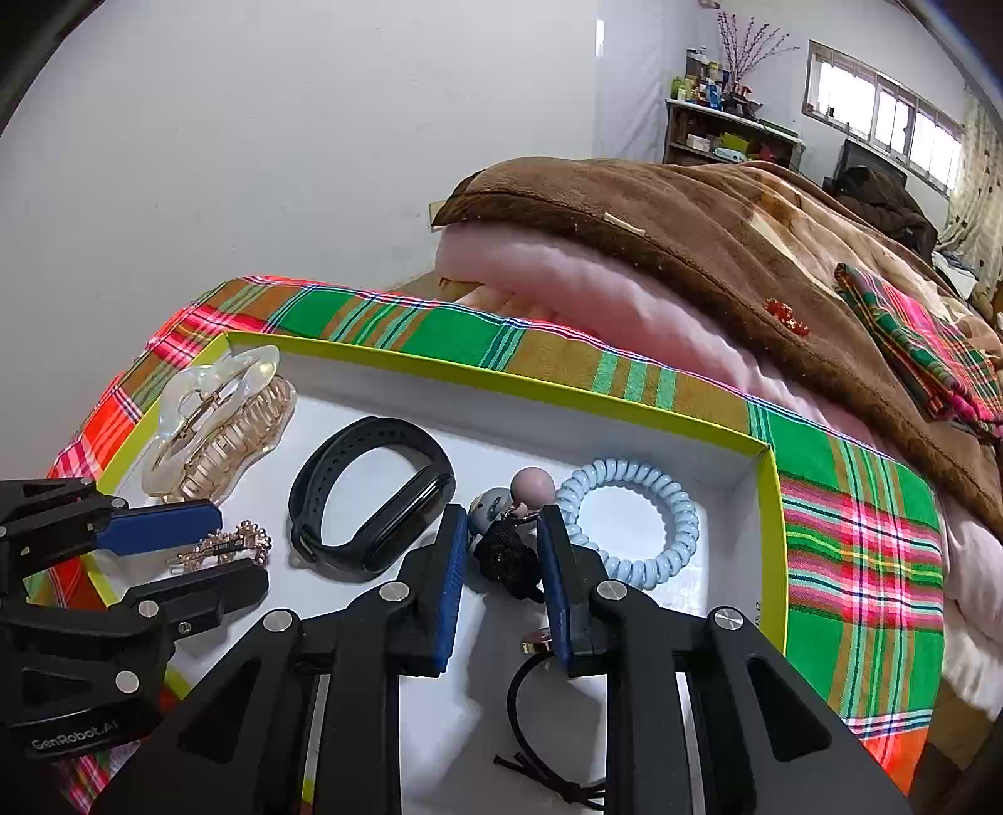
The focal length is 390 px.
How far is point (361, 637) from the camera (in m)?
0.064
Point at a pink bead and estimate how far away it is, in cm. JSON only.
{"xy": [534, 488], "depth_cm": 12.7}
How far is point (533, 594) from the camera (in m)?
0.114
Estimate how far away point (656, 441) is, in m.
0.136
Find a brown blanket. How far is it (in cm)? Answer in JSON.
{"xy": [722, 233], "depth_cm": 32.3}
